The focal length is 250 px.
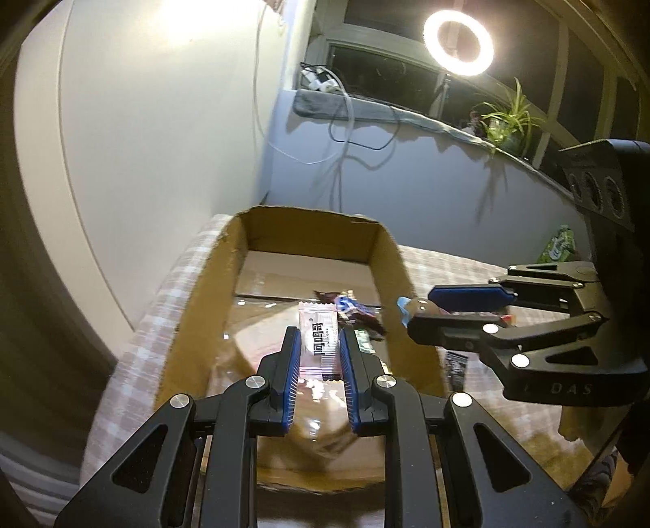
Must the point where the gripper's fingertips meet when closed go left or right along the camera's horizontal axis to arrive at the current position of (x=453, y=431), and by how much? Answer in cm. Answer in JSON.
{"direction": "right", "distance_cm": 4.0}

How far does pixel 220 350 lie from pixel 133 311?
10.6 cm

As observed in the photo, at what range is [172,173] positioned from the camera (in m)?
0.230

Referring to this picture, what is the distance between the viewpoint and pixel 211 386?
0.168 m

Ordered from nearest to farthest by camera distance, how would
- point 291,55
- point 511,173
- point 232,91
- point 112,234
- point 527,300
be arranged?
point 527,300 < point 112,234 < point 232,91 < point 291,55 < point 511,173

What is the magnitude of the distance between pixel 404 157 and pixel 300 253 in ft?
1.735

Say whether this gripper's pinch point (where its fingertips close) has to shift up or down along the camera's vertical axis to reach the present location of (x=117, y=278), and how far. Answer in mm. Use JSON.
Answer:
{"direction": "up", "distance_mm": 27}

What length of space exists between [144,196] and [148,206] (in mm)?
14

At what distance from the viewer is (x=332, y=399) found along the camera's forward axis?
0.471 ft

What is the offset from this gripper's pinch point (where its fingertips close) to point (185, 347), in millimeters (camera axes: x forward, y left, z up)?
(13, 90, -17)

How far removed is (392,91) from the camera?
111.2 centimetres

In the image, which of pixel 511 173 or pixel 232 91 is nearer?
pixel 232 91

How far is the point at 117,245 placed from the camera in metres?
0.165

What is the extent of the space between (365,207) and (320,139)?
254 millimetres

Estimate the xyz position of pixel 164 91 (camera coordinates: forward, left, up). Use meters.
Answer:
(0.161, 0.154, 0.175)

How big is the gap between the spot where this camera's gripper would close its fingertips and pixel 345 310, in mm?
63

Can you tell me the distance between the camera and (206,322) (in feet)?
0.588

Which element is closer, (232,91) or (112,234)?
(112,234)

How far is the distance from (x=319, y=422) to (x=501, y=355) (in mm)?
107

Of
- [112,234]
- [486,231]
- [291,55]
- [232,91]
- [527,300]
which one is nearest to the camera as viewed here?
[527,300]

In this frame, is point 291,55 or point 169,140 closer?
point 169,140

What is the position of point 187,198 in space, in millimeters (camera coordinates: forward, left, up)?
(284, 174, 93)

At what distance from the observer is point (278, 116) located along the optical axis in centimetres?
60.0

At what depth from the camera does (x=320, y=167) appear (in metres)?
0.693

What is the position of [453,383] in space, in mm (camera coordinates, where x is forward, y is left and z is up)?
(198, -128, -109)

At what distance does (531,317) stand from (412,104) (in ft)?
4.259

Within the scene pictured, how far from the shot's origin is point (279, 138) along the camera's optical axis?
645mm
